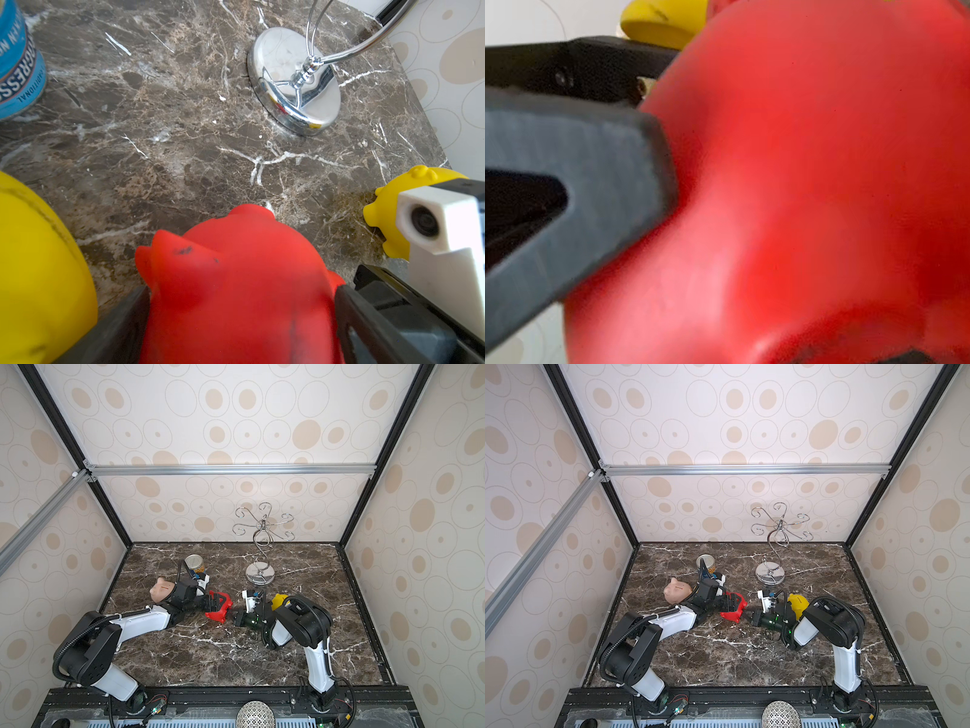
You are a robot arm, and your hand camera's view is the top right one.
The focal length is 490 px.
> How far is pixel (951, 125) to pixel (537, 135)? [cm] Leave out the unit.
6.5
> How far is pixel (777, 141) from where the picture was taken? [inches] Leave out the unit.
3.0
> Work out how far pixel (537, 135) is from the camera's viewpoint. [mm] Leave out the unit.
79
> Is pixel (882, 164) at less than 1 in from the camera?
nope
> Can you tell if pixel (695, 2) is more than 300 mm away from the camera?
nope
